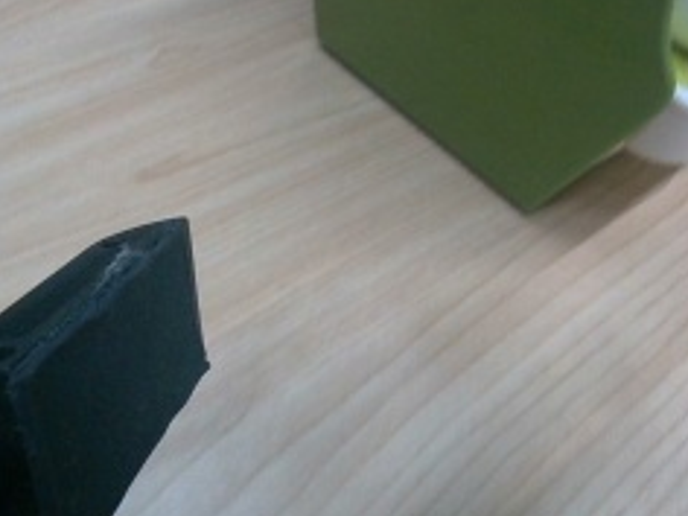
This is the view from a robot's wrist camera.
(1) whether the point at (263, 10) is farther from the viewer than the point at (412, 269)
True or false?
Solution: true
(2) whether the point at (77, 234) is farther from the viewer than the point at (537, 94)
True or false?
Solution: true
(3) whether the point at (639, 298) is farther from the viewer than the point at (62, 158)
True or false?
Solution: false
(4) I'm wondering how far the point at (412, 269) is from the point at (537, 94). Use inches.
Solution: 2.4 inches
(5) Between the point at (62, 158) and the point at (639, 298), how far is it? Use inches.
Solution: 7.5 inches
